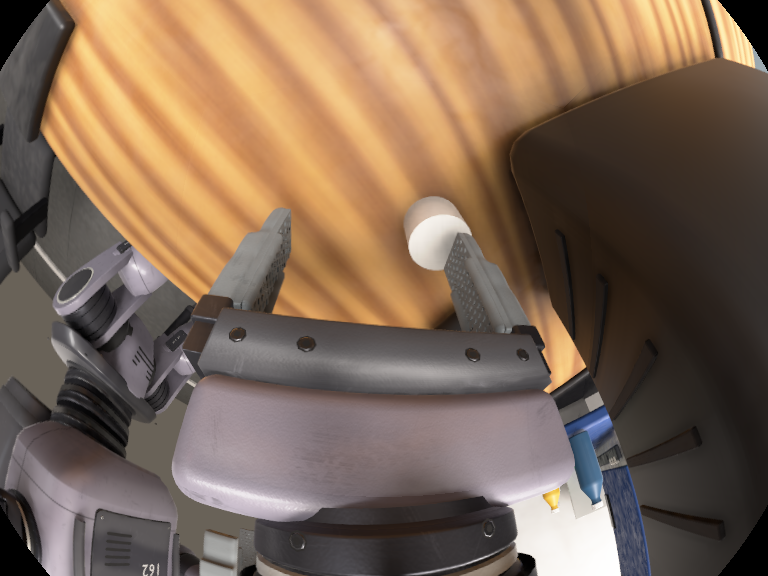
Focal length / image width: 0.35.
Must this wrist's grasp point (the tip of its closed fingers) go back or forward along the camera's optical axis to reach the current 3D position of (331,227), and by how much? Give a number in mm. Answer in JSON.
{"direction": "forward", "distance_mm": 46}

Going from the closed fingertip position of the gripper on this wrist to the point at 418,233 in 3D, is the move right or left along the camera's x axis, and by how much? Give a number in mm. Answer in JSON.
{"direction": "right", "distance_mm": 28}

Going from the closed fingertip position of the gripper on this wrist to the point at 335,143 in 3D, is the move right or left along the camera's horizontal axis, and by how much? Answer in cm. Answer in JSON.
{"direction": "left", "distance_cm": 2.6}

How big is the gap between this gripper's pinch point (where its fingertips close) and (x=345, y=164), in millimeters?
61

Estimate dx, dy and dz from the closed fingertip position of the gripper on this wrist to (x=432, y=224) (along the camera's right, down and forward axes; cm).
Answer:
(3.7, -1.2, 1.2)

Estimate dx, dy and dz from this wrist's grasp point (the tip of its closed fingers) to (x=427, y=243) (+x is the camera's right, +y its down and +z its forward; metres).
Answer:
(0.035, -0.001, 0.019)

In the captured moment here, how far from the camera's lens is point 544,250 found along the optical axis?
0.569 ft

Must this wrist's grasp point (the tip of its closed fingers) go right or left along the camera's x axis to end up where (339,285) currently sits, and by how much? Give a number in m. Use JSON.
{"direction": "left", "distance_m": 0.033}

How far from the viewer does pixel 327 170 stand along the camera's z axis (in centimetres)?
16.8

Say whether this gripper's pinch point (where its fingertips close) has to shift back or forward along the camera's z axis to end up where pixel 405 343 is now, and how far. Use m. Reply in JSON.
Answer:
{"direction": "back", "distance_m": 0.084}

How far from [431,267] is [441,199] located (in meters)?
0.050

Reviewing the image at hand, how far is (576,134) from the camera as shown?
0.099m

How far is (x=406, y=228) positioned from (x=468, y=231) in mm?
44

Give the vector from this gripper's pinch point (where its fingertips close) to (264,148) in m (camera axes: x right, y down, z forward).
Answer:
(-0.076, -0.068, 0.001)

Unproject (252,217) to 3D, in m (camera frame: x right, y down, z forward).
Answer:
(-0.103, -0.055, 0.186)

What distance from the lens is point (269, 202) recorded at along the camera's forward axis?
0.179m

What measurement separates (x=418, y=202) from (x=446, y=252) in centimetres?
4.2

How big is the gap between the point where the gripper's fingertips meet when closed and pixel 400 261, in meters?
0.074

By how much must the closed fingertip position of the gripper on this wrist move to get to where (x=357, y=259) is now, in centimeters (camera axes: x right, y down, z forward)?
(-1.6, 0.4, 6.7)

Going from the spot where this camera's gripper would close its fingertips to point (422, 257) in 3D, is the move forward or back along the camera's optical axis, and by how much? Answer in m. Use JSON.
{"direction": "forward", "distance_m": 0.028}
